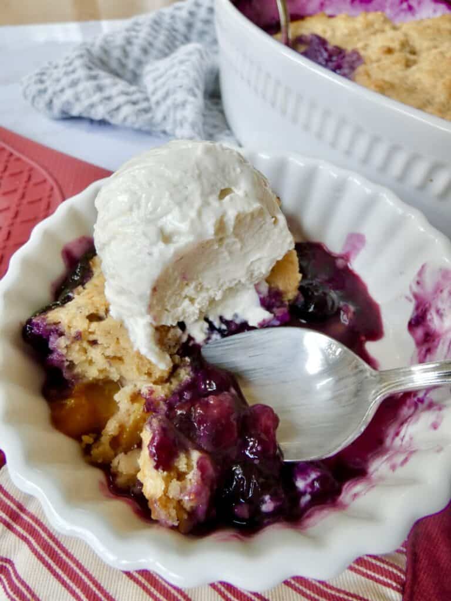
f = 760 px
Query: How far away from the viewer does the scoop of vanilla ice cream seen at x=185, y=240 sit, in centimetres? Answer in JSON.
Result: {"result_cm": 21.3}
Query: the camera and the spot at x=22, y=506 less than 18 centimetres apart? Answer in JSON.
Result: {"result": false}
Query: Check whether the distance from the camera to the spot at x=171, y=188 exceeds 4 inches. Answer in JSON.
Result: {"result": true}
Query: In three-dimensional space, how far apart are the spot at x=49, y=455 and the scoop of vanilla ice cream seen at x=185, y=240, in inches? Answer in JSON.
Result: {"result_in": 2.7}
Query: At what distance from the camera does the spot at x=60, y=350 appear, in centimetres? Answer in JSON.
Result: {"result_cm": 22.1}
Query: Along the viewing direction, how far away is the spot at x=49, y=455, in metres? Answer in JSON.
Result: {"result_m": 0.203}
